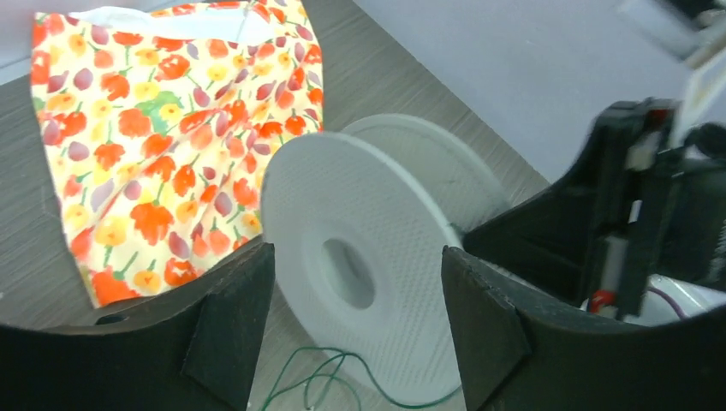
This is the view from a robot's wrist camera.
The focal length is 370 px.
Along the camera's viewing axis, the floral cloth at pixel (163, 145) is 43.7 centimeters out.
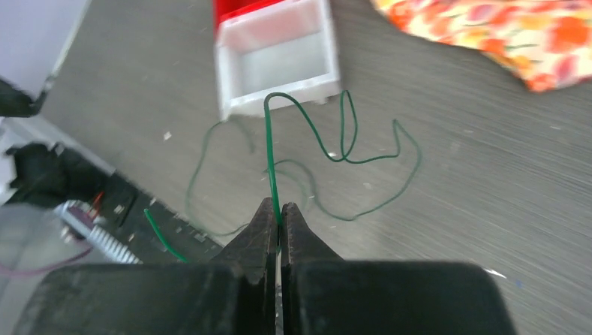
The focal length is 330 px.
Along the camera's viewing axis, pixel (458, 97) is 40.5 centimeters out.
